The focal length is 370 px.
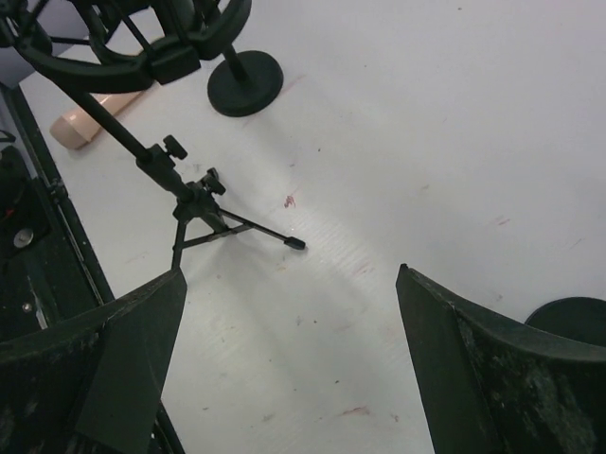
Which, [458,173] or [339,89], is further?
[339,89]

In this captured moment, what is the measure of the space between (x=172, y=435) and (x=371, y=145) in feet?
1.236

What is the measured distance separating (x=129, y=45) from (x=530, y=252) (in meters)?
0.675

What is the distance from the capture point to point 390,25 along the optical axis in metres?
0.513

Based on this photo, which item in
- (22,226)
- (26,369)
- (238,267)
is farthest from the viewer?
(22,226)

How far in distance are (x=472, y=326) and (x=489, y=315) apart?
0.012 meters

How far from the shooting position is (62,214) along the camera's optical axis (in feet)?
1.683

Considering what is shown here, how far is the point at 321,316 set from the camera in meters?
0.374

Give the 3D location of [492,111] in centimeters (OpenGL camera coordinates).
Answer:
(21.5, 13.6, -42.4)

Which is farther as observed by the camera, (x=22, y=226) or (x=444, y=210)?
(x=22, y=226)

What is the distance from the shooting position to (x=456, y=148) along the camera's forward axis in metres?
0.415

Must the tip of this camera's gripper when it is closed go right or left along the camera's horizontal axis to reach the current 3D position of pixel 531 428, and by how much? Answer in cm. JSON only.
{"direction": "right", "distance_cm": 4.6}

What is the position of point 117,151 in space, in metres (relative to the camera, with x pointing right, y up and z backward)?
(-0.271, 0.111, -0.533)

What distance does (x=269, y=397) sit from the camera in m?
0.354

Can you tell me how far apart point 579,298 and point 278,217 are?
302 mm

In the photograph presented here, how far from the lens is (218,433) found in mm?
351

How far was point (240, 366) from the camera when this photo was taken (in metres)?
0.372

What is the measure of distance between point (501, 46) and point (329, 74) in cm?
21.6

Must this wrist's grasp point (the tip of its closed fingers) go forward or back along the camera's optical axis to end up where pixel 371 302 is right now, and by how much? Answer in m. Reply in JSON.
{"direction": "forward", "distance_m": 0.220}

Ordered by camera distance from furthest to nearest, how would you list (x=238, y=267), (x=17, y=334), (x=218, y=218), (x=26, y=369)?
(x=17, y=334) → (x=238, y=267) → (x=218, y=218) → (x=26, y=369)

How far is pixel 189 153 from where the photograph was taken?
50.0 centimetres

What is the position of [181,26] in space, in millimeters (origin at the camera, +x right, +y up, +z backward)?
(-45, 73, -132)

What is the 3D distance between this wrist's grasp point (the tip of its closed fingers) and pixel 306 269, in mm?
250

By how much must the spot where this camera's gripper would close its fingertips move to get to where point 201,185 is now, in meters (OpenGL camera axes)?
(-0.095, 0.062, -0.212)

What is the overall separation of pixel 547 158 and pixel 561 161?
13 millimetres

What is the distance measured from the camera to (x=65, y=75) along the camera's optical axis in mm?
135

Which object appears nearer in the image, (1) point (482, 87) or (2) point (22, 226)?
(1) point (482, 87)
